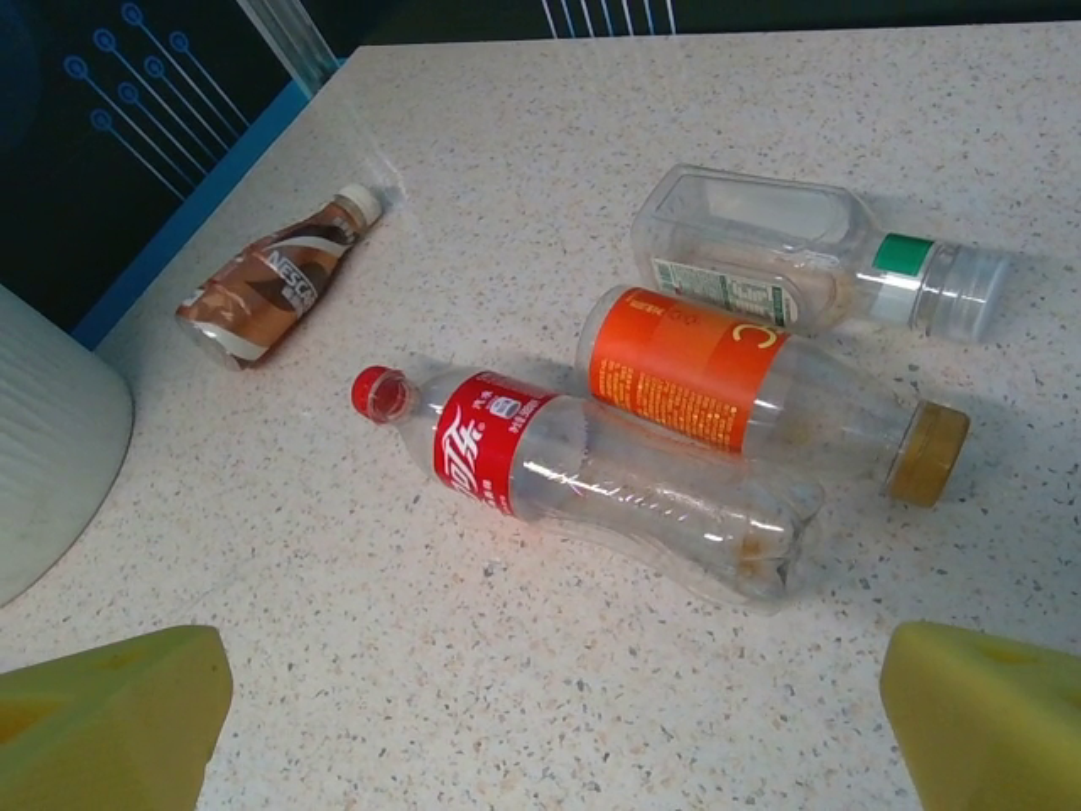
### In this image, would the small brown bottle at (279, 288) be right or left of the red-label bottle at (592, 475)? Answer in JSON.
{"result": "left"}

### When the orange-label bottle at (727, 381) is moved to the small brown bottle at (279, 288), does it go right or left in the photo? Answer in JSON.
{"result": "left"}

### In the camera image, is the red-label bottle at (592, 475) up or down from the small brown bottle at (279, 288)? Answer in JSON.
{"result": "down"}

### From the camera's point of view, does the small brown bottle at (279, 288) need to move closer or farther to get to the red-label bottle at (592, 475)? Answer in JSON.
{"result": "closer"}

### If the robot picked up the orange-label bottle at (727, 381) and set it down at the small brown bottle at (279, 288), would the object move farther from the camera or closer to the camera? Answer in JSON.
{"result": "farther"}

